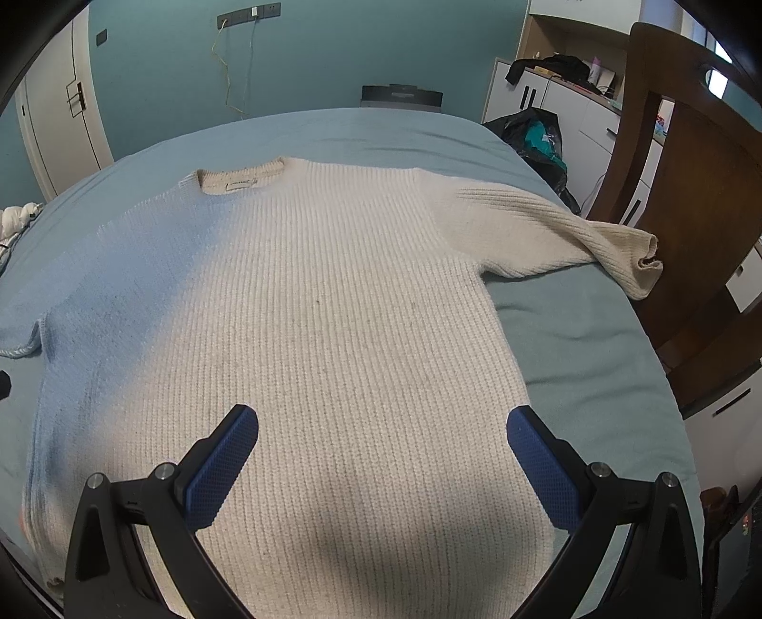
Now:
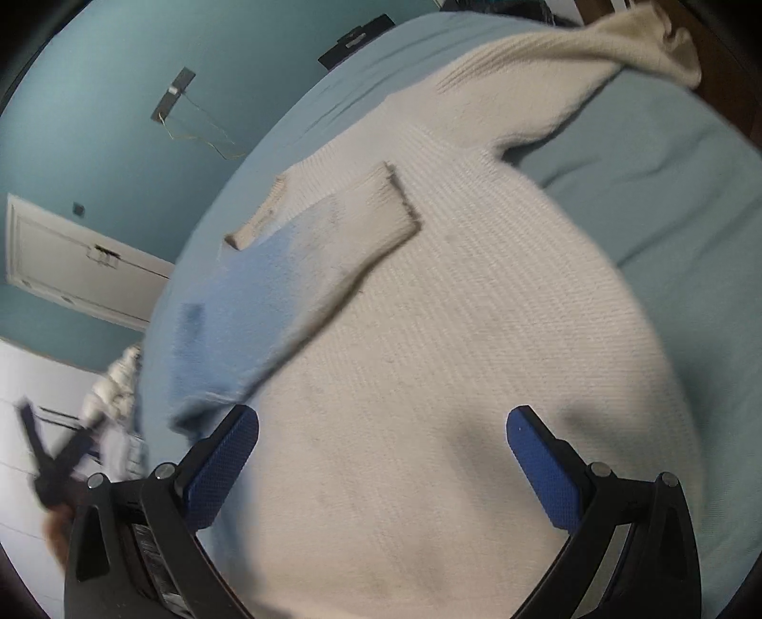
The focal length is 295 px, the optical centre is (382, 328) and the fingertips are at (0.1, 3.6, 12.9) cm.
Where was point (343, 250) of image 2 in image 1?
[316, 260]
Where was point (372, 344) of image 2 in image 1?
[312, 349]
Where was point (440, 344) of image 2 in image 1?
[376, 377]
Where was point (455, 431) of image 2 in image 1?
[368, 452]
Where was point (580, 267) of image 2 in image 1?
[502, 373]
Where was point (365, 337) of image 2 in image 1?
[308, 340]
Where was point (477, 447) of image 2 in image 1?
[384, 472]
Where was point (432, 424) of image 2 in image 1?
[348, 439]
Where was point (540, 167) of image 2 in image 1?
[499, 295]
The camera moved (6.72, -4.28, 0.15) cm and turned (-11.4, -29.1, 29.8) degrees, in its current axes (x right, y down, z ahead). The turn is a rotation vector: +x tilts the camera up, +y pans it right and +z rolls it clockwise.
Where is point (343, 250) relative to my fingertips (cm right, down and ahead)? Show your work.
Same point in image 1: (316, 260)
Lens distortion: small
Corrected for the turn = (316, 260) rotated by (11.4, 29.1, -29.8) degrees = (420, 203)
Disparity in x = 420 - 343 = 77 px
Pixels from centre = 420 - 382 = 38 px
Depth = (focal length · move right - pixels from centre · move ahead) / disparity = (295 · 6.72 - 38 · 0.15) / 77 = (1982.4 - 5.7) / 77 = 1976.7 / 77 = 25.7 cm
Right of the camera ≈ -3.5 cm
Down from the camera ≈ -7.0 cm
From the fingertips = (right, down, depth) - fingertips = (-3.5, -7.0, 25.7) - (0.1, 3.6, 12.9) = (-3.6, -10.6, 12.8) cm
Between the fingers? no
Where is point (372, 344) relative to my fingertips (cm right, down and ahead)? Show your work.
Same point in image 1: (312, 349)
Lens distortion: small
Corrected for the turn = (312, 349) rotated by (11.4, 29.1, -29.8) degrees = (463, 284)
Disparity in x = 463 - 372 = 91 px
Pixels from centre = 463 - 382 = 81 px
Depth = (focal length · move right - pixels from centre · move ahead) / disparity = (295 · 6.72 - 81 · 0.15) / 91 = (1982.4 - 12.15) / 91 = 1970.25 / 91 = 21.7 cm
Right of the camera = (x - centre x) · depth / focal length = (372 - 382) · 21.7 / 295 = -0.7 cm
Down from the camera = (y - centre y) · depth / focal length = (344 - 328) · 21.7 / 295 = 1.2 cm
From the fingertips = (right, down, depth) - fingertips = (-0.7, 1.2, 21.7) - (0.1, 3.6, 12.9) = (-0.8, -2.4, 8.8) cm
Between the fingers? no
